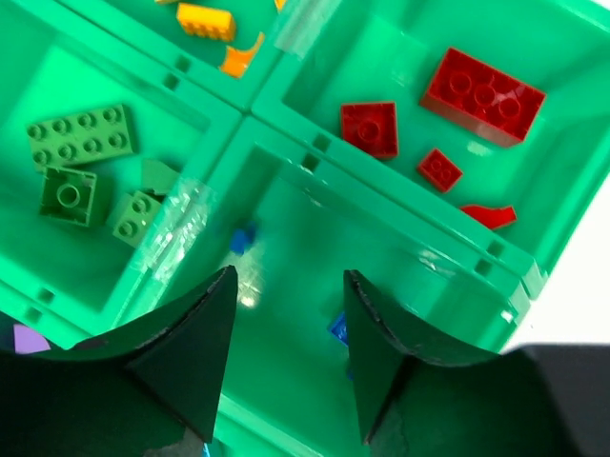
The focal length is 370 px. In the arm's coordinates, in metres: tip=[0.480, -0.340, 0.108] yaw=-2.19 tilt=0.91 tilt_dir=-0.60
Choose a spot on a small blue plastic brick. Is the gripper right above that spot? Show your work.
Small blue plastic brick: at (337, 328)
Where the gripper would land: (299, 263)
Error right in the image ≈ 0.023 m
Error up in the image ≈ -0.038 m
Image right, in the arm's axes = (cos(yaw), sin(yaw)) = (cos(-2.19), sin(-2.19)) = (-0.580, -0.814)
Image up, in the arm's axes = (-sin(yaw), cos(yaw)) = (0.814, -0.580)
Move = error right * image right + error up * image up = 0.023 * (-0.580, -0.814) + (-0.038) * (0.814, -0.580) = (-0.044, 0.003) m
Goal = tip + move = (0.480, -0.340) + (-0.044, 0.003) = (0.436, -0.337) m
Length of the move = sqrt((-0.044)^2 + 0.003^2) = 0.044 m
Lined up (within 0.02 m)? 0.044 >= 0.02, so no
